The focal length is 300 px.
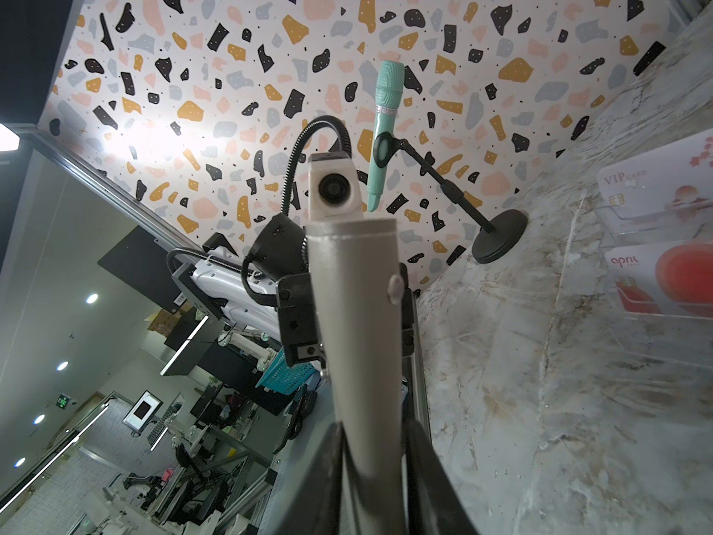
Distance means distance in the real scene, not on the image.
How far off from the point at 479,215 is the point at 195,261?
481 millimetres

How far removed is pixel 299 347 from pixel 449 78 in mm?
606

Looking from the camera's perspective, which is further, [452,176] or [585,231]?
[452,176]

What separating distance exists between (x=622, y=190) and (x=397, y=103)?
34.7cm

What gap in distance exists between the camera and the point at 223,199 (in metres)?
0.772

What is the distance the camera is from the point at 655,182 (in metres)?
0.221

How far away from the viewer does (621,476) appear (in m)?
0.209

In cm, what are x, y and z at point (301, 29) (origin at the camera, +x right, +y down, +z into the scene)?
(-11.0, -45.2, 61.7)

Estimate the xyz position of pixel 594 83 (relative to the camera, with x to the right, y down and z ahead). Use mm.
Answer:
(470, -338, 559)

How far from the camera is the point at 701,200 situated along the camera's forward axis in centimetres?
19.9

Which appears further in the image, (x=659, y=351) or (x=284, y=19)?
(x=284, y=19)

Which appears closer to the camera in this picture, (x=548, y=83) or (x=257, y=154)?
(x=548, y=83)

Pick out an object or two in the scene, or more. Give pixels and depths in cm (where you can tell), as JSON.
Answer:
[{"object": "white-pinkish card", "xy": [671, 179], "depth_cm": 21.1}, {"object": "red circle", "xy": [703, 277], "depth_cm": 19.4}, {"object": "clear tray", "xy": [694, 342]}]

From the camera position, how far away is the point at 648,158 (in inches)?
8.67

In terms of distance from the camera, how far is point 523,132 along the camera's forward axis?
61.2cm

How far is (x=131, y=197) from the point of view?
79.7 centimetres

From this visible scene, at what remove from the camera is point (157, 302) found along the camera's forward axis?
897mm

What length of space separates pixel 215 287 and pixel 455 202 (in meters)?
0.420
